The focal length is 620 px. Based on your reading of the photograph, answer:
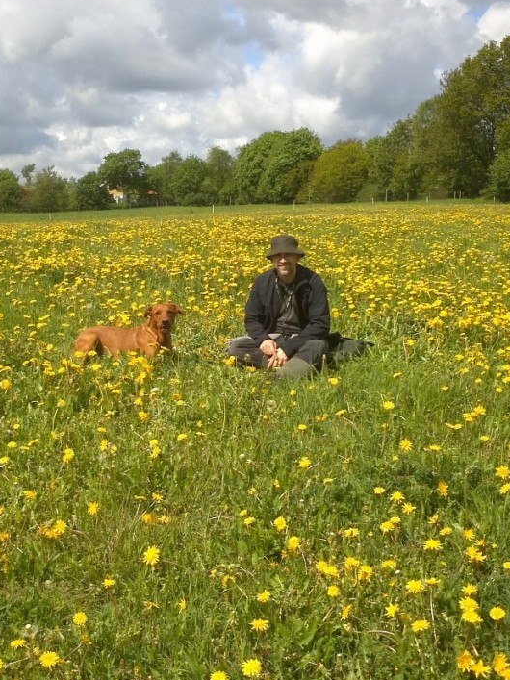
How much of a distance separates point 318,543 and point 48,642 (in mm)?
1395

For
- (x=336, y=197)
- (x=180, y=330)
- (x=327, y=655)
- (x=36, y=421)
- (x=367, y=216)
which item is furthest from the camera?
(x=336, y=197)

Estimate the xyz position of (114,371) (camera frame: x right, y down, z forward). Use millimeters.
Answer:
(-1247, 281, 5447)

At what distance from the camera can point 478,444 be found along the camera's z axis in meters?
4.25

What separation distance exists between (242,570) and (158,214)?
34990 mm

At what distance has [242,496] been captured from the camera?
366 centimetres

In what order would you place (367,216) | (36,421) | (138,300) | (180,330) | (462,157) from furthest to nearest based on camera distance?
1. (462,157)
2. (367,216)
3. (138,300)
4. (180,330)
5. (36,421)

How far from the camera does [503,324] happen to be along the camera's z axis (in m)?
6.65

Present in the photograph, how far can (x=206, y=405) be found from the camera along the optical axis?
4756mm

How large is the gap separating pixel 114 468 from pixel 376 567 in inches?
67.8

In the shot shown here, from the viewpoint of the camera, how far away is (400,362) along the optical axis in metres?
5.92

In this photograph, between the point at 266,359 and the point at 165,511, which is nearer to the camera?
the point at 165,511

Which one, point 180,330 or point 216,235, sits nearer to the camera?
point 180,330

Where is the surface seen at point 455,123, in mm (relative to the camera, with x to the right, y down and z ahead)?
(17056, -18476, 52848)

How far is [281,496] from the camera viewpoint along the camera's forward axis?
11.6ft

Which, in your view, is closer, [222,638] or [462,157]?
[222,638]

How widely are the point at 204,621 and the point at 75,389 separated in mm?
2805

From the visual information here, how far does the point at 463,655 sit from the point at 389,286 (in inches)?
250

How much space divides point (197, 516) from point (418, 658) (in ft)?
4.56

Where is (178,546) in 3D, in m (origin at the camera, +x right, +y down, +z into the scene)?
(-0.41, 1.09, 3.29)

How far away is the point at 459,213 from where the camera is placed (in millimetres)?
25995

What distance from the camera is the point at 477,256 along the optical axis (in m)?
11.8

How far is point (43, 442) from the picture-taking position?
4294mm
